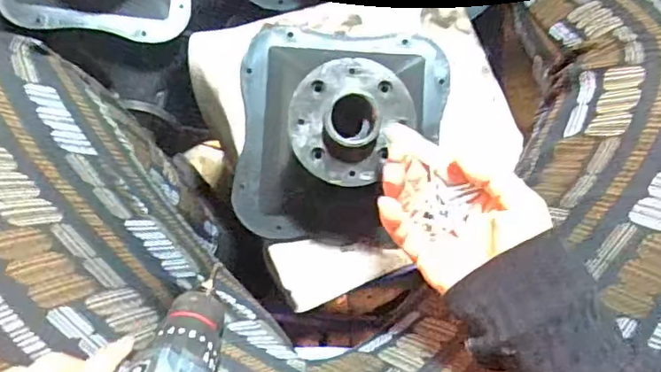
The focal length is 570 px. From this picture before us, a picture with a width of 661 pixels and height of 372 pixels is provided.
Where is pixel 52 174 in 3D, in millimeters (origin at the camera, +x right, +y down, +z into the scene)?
(-180, -8, 371)

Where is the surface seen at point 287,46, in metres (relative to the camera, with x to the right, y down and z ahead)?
(-0.038, -0.125, 0.510)

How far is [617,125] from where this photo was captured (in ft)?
1.275

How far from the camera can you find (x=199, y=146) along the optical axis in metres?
0.785

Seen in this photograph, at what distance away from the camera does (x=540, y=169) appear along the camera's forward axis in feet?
1.374

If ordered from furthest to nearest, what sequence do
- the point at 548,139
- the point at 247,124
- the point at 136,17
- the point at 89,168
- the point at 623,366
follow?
the point at 136,17
the point at 247,124
the point at 548,139
the point at 89,168
the point at 623,366

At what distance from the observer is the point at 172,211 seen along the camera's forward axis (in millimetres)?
445

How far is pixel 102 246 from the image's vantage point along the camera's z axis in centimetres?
38.1

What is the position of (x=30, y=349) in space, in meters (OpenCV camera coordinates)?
(-0.185, 0.101, 0.353)

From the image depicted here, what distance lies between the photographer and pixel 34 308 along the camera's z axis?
355 mm

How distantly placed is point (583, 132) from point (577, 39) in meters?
0.095

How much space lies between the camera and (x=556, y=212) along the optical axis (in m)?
0.392

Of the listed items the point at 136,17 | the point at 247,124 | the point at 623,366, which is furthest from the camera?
the point at 136,17

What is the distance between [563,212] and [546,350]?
10.7 cm

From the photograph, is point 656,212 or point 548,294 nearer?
point 548,294

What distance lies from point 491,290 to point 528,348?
39 millimetres

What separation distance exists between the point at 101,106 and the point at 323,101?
6.48 inches

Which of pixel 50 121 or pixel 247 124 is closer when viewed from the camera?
pixel 50 121

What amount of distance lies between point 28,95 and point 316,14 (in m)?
0.265

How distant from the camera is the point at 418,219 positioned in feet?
1.248

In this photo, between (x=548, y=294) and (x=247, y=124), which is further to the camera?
(x=247, y=124)

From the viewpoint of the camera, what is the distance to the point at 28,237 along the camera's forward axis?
355 mm

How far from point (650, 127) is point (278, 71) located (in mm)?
294
